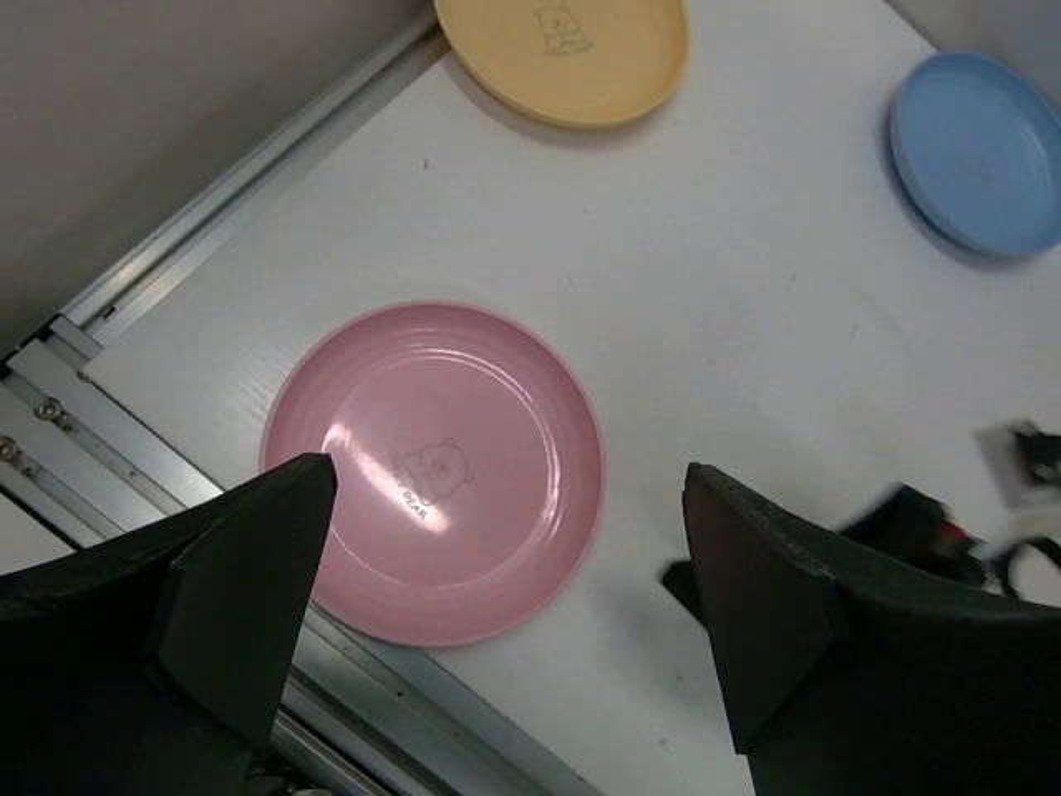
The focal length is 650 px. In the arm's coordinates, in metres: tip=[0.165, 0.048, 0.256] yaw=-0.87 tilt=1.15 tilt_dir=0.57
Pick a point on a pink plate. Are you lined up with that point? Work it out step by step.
Pink plate: pixel (458, 431)
Spot straight below the gripper: (403, 533)
Offset right in the image ≈ 0.030 m
Offset up in the image ≈ 0.061 m
Image right, in the arm's axes = (cos(yaw), sin(yaw)) = (cos(-0.87), sin(-0.87)) = (0.645, -0.764)
Image up, in the arm's axes = (-sin(yaw), cos(yaw)) = (0.764, 0.645)
Move = offset right × image right + offset up × image up = 0.030 × (0.645, -0.764) + 0.061 × (0.764, 0.645) = (0.066, 0.016) m
Target = tip + move = (0.165, 0.048) + (0.066, 0.016) = (0.231, 0.064) m
Distance to move = √(0.066² + 0.016²) = 0.068 m
Lined up (within 0.02 m)? 0.068 ≥ 0.02, so no
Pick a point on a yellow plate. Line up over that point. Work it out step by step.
Yellow plate: pixel (572, 62)
Spot straight below the gripper: (403, 533)
Offset right in the image ≈ 0.107 m
Offset up in the image ≈ 0.350 m
Image right, in the arm's axes = (cos(yaw), sin(yaw)) = (cos(-0.87), sin(-0.87)) = (0.645, -0.764)
Image up, in the arm's axes = (-sin(yaw), cos(yaw)) = (0.764, 0.645)
Move = offset right × image right + offset up × image up = 0.107 × (0.645, -0.764) + 0.350 × (0.764, 0.645) = (0.336, 0.144) m
Target = tip + move = (0.165, 0.048) + (0.336, 0.144) = (0.501, 0.192) m
Distance to move = √(0.336² + 0.144²) = 0.366 m
Lined up before moving (within 0.02 m)? 0.366 ≥ 0.02, so no
